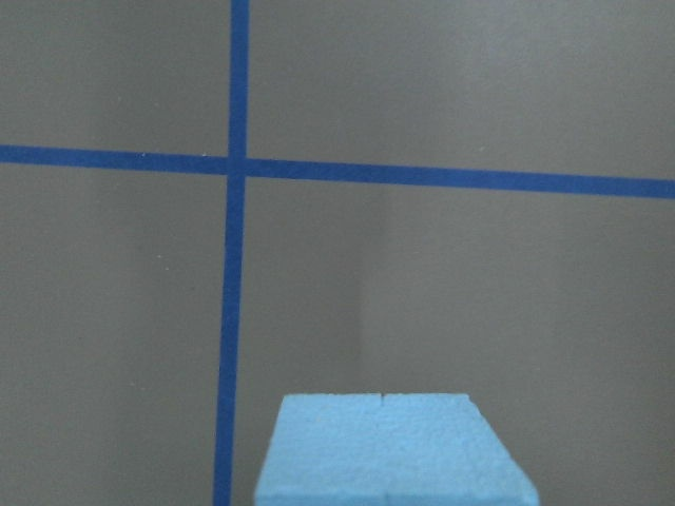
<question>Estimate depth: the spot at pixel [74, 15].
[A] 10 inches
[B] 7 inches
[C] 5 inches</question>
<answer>A</answer>
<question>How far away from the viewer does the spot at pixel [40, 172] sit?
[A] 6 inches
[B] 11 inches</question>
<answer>B</answer>
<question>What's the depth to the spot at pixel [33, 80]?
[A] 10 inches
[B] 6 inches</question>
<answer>A</answer>
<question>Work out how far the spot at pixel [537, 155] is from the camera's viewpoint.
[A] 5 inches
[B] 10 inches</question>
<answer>B</answer>
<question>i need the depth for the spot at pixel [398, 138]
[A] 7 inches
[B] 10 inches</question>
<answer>B</answer>
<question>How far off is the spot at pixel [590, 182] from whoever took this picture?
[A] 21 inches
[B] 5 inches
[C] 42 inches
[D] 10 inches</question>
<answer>D</answer>
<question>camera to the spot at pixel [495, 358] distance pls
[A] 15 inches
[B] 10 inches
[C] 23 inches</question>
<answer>B</answer>
